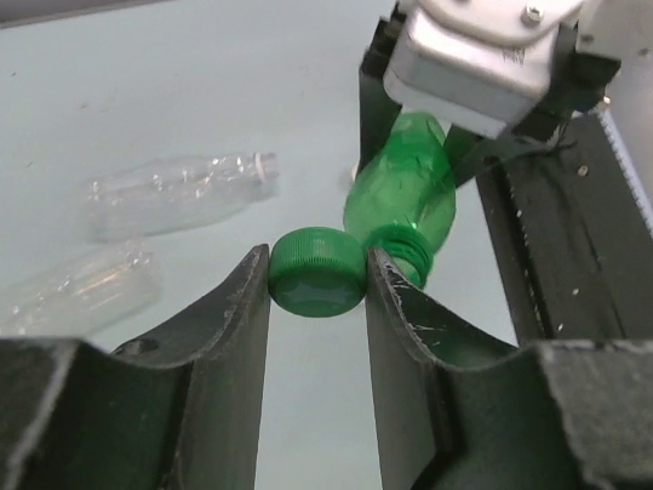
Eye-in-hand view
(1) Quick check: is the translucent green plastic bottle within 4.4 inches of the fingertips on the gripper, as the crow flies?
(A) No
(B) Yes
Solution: B
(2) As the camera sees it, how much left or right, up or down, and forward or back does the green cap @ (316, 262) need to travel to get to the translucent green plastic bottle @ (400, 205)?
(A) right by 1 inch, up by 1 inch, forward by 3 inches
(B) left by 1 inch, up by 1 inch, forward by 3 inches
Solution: A
